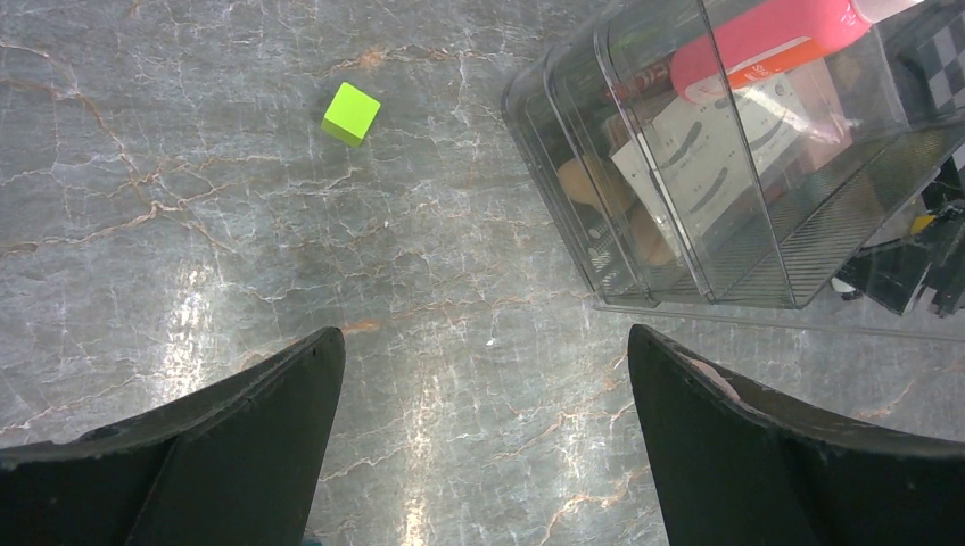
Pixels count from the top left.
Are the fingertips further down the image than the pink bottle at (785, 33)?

yes

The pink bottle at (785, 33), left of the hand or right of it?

right

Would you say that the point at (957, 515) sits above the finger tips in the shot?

no

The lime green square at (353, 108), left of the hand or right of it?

left

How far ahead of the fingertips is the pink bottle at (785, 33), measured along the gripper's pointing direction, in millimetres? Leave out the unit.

131

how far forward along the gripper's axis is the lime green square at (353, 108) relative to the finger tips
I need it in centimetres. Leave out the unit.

17.2

